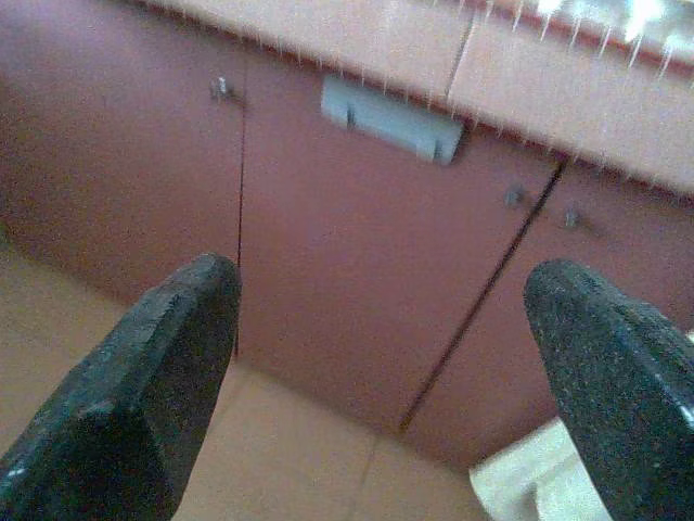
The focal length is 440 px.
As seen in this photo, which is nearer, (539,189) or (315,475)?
(539,189)

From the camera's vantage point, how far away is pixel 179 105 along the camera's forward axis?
52.8cm

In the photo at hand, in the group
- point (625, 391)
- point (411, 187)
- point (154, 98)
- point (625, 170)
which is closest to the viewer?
point (625, 391)

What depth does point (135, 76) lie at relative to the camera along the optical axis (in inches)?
20.79

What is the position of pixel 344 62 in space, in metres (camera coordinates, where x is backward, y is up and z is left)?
(-0.350, 0.153, 0.002)

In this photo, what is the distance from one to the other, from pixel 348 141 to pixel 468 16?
0.184 m

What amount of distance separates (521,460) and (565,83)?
1.586 feet

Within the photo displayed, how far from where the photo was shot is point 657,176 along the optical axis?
0.306m

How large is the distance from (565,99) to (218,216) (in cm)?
47.1

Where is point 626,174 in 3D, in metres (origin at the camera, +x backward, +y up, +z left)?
(-0.316, 0.058, -0.202)

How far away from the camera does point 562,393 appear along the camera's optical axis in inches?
3.39

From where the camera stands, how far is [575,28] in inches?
11.40

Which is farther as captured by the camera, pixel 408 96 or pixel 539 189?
pixel 539 189

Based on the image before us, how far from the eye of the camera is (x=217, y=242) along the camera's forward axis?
26.27 inches

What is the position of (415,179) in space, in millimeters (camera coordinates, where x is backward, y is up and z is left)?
(-450, 77, -70)

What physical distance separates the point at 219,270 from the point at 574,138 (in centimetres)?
30.6

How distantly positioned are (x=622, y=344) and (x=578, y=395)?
17mm

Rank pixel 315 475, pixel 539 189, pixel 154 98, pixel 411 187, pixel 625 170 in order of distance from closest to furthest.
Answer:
pixel 625 170, pixel 539 189, pixel 411 187, pixel 154 98, pixel 315 475

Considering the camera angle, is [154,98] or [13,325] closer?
[154,98]

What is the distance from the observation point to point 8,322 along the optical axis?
878 mm

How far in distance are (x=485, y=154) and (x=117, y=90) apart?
46.1 cm

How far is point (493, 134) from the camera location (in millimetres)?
390

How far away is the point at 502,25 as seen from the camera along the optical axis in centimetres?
29.3
